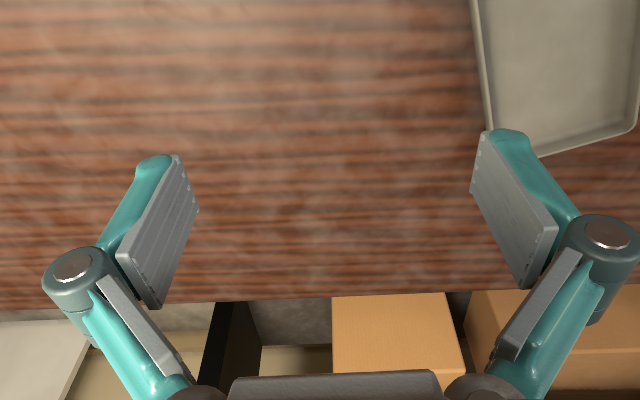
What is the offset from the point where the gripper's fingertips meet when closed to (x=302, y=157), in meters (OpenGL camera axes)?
(-0.024, 0.040, -0.328)

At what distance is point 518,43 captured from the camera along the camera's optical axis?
37.3 centimetres

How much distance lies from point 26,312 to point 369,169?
2339 mm

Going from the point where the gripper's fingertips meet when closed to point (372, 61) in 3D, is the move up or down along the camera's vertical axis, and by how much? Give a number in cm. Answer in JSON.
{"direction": "up", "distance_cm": 12.5}

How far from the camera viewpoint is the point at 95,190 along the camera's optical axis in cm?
49.9

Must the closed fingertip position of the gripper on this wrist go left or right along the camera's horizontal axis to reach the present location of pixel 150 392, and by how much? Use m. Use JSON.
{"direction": "left", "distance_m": 0.036}

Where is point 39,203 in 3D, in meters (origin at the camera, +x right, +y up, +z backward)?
(-0.362, -0.005, -0.514)

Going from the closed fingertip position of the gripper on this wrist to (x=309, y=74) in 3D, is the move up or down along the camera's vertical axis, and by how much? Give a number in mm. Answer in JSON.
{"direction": "up", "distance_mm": 115}

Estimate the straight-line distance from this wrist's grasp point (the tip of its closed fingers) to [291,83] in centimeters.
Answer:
29.0

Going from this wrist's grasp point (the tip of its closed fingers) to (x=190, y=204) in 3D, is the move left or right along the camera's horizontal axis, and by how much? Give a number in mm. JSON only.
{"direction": "left", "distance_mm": 48}

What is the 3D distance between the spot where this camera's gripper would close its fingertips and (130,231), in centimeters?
6.4

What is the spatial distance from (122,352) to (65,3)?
0.388 meters

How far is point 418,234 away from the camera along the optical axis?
0.549 metres

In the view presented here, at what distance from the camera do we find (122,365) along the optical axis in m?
0.083

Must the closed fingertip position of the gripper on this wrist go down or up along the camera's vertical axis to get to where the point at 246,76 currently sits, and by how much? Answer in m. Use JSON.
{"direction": "up", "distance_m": 0.114}

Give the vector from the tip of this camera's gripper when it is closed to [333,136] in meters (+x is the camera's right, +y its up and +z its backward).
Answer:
(0.012, 0.061, -0.309)

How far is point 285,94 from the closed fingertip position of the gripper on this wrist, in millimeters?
296

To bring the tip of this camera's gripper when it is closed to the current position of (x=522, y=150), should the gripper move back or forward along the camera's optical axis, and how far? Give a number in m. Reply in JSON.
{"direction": "back", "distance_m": 0.021}

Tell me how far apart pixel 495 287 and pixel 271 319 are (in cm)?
98.0

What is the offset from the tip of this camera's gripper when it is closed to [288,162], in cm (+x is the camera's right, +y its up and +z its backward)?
(-4.0, 3.4, -33.3)
